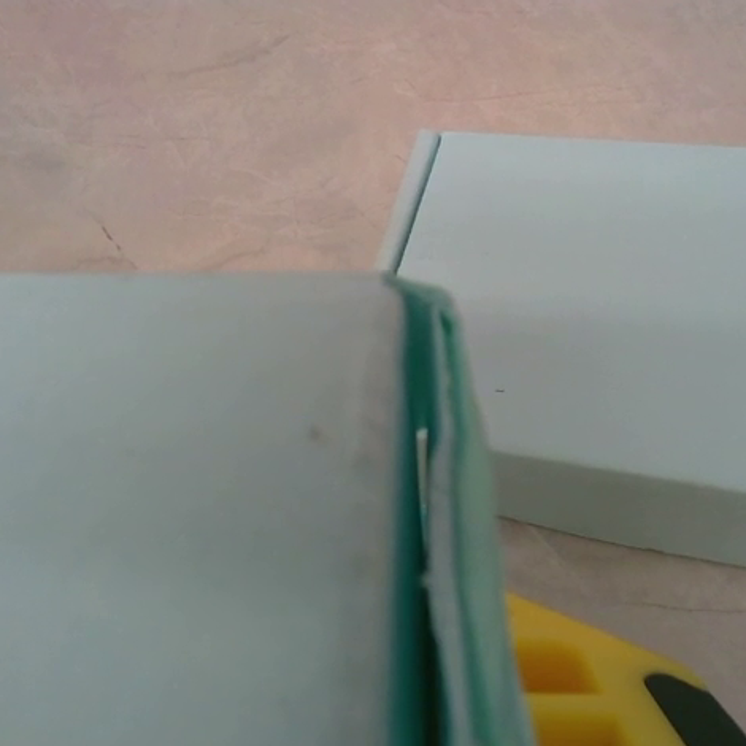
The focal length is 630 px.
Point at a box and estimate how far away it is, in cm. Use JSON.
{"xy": [692, 316], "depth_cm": 14.2}
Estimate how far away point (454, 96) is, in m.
0.26
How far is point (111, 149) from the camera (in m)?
0.28
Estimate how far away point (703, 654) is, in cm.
14.3
